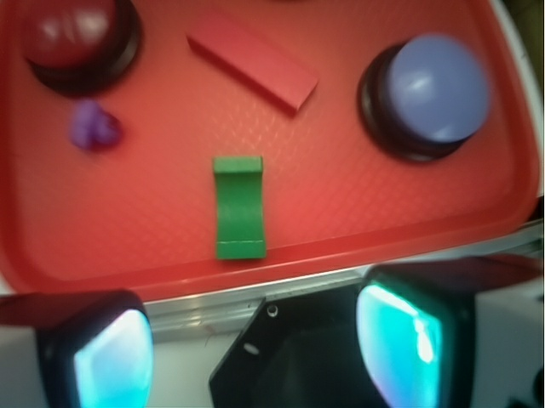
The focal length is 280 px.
the green arch block distance from viewpoint (centimeters)	17.9
direct distance the point at (x=115, y=81)–the point at (x=270, y=341) (centimeters)	20.9
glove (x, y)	glove not visible
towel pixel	not in the image
the point at (x=425, y=136) z-depth (centimeters)	17.6
